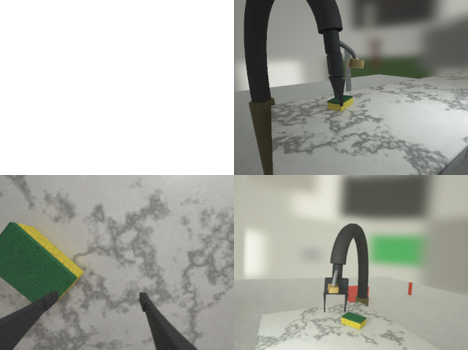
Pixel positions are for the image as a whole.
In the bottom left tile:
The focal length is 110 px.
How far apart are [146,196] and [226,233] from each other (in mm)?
118

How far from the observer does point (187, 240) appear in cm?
14.3

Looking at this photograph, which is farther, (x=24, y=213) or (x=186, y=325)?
(x=186, y=325)

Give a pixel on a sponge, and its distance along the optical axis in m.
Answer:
(34, 263), 0.118 m

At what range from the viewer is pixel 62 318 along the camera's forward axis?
16.3 cm

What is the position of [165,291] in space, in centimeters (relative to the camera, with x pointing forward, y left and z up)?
(15.5, -7.0, -4.2)

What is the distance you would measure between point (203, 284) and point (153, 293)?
0.072 metres

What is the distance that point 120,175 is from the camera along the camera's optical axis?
13.1 cm

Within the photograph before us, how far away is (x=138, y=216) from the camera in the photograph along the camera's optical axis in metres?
0.139

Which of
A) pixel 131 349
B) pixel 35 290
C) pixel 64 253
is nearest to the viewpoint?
pixel 35 290

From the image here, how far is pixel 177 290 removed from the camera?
0.154 meters

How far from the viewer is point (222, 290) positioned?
0.154 meters

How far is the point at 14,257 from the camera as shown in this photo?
0.117 meters

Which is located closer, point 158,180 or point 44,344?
point 158,180

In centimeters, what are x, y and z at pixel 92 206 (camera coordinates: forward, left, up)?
(13.8, 3.2, 7.2)

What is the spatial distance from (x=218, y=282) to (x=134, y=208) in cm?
15.7

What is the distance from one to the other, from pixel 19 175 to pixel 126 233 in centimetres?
15.1

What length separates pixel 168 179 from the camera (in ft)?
0.432
